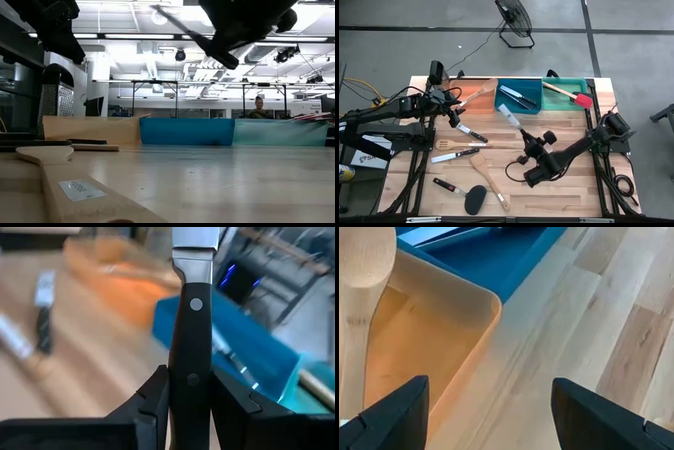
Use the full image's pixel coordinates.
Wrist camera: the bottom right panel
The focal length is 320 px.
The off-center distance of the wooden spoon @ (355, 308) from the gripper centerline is 0.109 m to the left.
